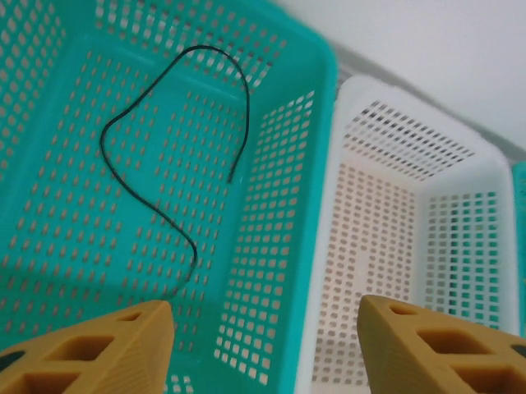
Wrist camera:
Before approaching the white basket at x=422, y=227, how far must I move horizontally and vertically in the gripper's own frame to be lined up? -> right 22.2 cm / down 16.2 cm
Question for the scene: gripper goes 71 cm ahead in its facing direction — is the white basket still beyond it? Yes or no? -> no
